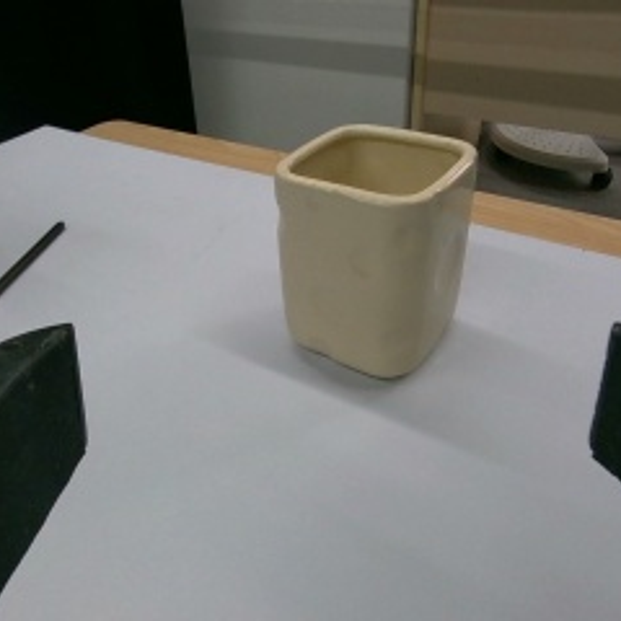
Input: Suppose a straight sweep across the picture passes the paintbrush and then the cup. Does it end on the right or left side?
Output: right
Input: If the image were mirrored left-to-right, which side would the paintbrush be on relative to the cup, right or left?
Output: right
Input: Considering only the paintbrush and the cup, is the paintbrush in the foreground or the background?
Output: the background
